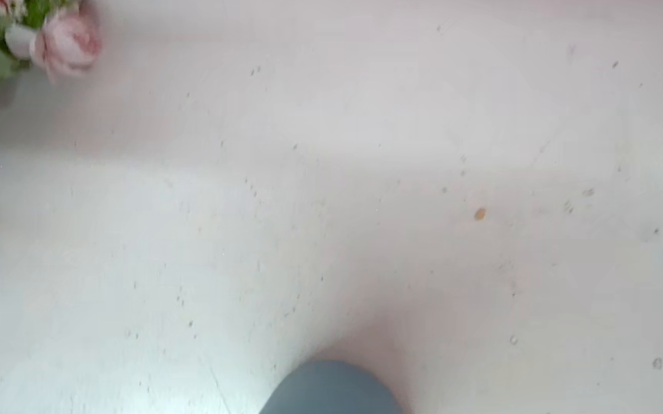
Measured from the camera, point 68,24 is 0.36 metres away.
Along the camera's viewing axis, point 648,4 is 0.34 metres out.
Point 19,66 sits 0.38 metres from the camera.
Along the camera's viewing axis, point 548,293 is 0.34 metres out.
In this image, the depth of point 118,352 is roughly 0.39 metres.
The depth of point 566,166 is 0.34 metres.
Measured point to point, point 19,66 and point 411,267 are 0.33 metres apart.
Point 411,267 appears at a camera distance of 0.36 metres.
